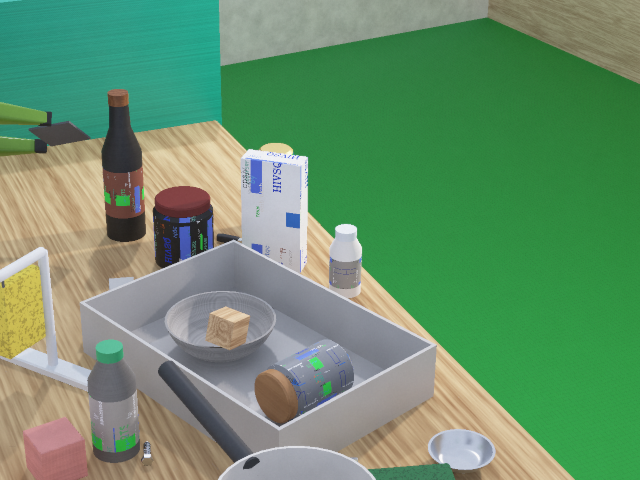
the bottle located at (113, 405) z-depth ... 1.44m
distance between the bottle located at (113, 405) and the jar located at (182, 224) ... 0.45m
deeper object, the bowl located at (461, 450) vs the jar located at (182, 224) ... the jar
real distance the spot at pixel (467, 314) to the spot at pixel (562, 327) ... 0.26m
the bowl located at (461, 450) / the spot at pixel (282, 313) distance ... 0.38m
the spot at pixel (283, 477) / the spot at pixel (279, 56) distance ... 4.21m
